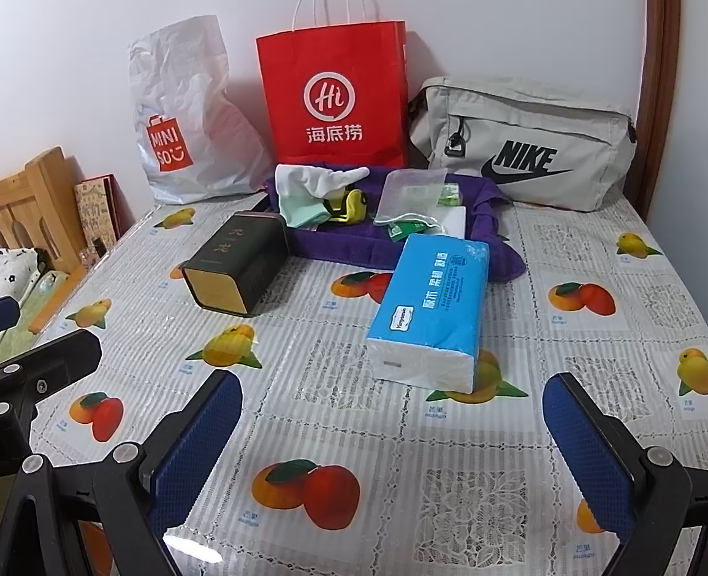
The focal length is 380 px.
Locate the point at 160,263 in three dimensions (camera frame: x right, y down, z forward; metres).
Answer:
(-0.295, -0.033, 0.521)

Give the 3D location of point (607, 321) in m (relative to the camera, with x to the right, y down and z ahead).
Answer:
(0.272, 0.040, 0.341)

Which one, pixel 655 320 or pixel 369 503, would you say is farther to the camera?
pixel 655 320

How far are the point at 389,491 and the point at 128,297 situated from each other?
0.428m

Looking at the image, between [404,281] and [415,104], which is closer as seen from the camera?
[404,281]

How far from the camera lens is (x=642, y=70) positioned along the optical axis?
48.9 cm

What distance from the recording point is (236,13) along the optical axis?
56.8cm

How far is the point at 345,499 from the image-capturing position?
0.250 meters

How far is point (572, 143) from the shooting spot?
469 millimetres

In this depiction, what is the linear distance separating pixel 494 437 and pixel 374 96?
0.508 metres

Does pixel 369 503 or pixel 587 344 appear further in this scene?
pixel 587 344

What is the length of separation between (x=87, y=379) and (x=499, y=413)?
1.448 ft

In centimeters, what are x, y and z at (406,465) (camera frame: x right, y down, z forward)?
(3.8, 13.7, 26.6)

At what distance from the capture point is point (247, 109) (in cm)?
70.0

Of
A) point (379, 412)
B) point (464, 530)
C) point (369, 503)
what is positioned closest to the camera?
point (464, 530)

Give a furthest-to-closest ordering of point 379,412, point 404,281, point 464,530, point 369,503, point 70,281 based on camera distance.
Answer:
1. point 70,281
2. point 404,281
3. point 379,412
4. point 369,503
5. point 464,530

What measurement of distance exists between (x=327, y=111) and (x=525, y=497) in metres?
0.586

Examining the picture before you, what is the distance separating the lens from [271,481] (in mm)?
266

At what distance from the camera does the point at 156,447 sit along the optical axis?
75 millimetres

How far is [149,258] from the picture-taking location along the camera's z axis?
536mm

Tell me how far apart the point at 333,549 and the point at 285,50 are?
0.638 meters

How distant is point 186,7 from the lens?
56.1cm

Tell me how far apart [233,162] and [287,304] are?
32.1 cm
